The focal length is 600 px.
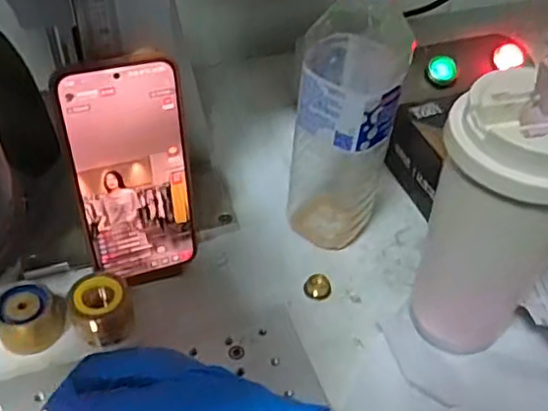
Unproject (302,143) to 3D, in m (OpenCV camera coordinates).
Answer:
(0.020, -0.044, 0.438)

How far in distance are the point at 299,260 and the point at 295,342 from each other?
0.254 feet

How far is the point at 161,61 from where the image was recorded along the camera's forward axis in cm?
37.4

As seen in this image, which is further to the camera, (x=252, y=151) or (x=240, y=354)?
(x=252, y=151)

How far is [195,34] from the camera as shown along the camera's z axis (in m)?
0.73

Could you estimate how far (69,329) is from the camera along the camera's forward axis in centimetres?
42.2

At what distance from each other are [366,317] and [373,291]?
1.18 inches

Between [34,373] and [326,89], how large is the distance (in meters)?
0.27

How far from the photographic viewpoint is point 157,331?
1.368ft

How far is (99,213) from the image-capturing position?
0.41 metres

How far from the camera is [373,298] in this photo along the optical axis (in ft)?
1.49

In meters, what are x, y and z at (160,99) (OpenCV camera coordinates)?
(-0.072, -0.067, 0.385)

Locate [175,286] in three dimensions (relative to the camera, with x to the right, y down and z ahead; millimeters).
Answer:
(-73, 61, 450)

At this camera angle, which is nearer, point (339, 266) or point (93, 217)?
point (93, 217)

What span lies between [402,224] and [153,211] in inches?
8.43

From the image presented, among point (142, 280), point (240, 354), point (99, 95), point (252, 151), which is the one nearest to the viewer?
point (99, 95)

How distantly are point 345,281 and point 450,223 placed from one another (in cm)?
11.3

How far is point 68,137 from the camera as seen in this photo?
37.5cm

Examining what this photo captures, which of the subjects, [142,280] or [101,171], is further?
[142,280]

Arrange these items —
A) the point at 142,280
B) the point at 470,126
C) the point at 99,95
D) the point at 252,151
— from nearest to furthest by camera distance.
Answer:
the point at 470,126
the point at 99,95
the point at 142,280
the point at 252,151

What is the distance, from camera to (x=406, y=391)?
0.39m

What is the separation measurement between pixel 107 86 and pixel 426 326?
266 millimetres

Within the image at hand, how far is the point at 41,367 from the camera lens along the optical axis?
0.40m
